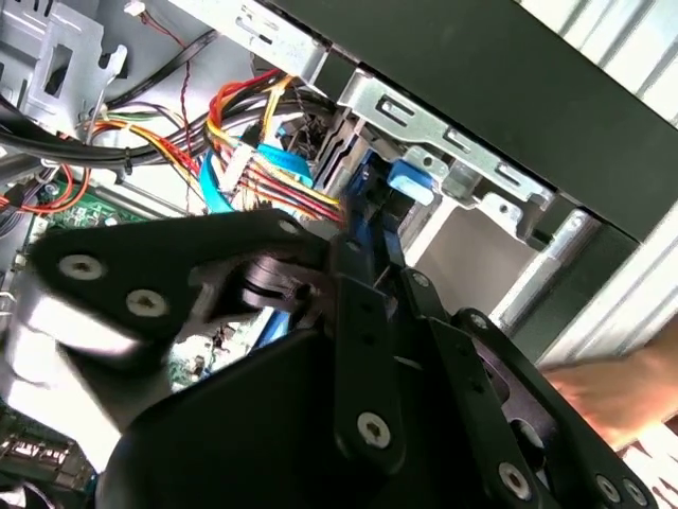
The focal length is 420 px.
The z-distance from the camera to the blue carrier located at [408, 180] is 0.147 metres.
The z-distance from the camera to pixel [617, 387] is 0.376 metres.
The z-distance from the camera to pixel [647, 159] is 0.138 metres.
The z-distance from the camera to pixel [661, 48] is 0.291 metres.
